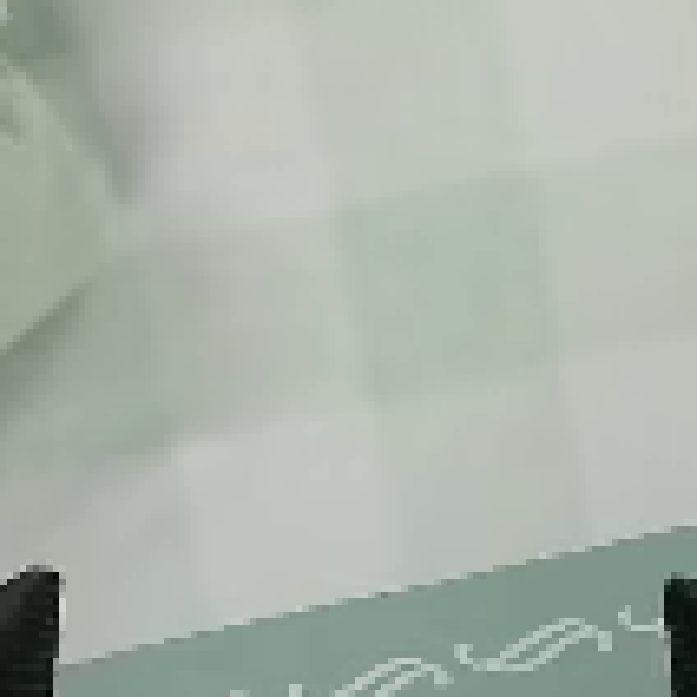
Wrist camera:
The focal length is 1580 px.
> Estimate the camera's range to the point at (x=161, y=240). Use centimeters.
30 centimetres
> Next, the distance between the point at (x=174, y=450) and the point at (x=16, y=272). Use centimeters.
4 centimetres
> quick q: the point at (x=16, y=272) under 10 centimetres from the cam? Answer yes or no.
no
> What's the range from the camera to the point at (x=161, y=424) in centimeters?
30 centimetres
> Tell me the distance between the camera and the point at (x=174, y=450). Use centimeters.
30 centimetres
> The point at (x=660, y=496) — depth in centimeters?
31 centimetres
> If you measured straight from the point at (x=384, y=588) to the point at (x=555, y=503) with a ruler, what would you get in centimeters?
4 centimetres
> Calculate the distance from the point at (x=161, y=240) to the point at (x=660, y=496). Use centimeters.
11 centimetres
